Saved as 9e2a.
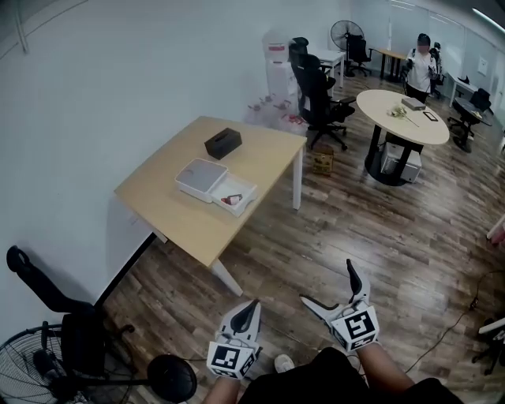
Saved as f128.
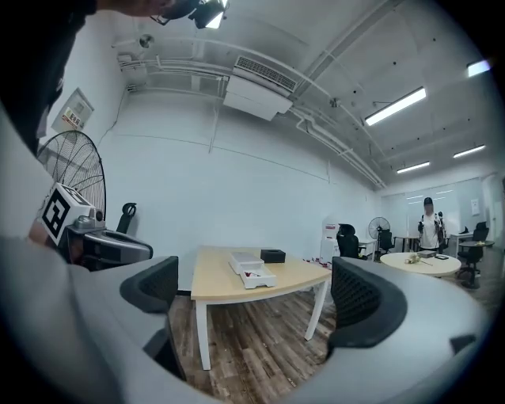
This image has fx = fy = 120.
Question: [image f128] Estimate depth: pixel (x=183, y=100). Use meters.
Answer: Depth: 1.46 meters.

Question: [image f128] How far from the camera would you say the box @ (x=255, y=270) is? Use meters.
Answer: 0.76 meters from the camera.

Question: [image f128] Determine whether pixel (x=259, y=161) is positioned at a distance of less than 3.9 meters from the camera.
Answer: yes

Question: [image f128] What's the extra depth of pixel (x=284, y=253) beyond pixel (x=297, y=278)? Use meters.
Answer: Looks like 0.32 meters.

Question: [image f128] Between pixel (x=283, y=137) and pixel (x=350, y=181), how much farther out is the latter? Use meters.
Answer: 0.77 meters farther.

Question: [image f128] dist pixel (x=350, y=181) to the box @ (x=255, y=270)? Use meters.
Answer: Just about 3.63 meters.

